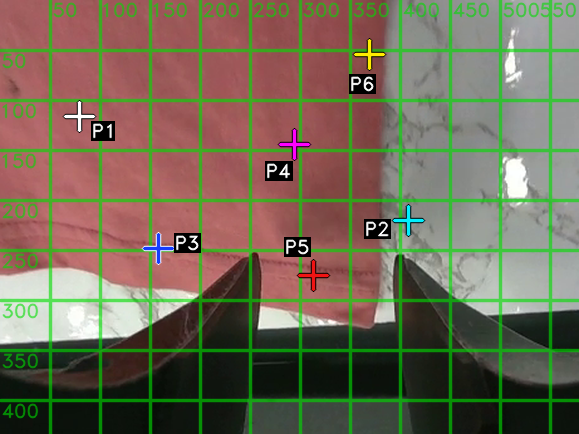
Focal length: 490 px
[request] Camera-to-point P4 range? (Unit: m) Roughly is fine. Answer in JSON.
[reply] {"result_m": 0.15}
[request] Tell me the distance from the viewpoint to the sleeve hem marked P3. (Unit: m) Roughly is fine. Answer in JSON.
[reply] {"result_m": 0.18}
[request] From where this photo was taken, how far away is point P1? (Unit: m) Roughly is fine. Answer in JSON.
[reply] {"result_m": 0.16}
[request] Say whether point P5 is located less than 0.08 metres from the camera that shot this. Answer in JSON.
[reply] {"result": false}
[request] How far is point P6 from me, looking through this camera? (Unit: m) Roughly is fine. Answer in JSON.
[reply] {"result_m": 0.13}
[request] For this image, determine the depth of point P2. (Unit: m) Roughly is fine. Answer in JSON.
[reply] {"result_m": 0.15}
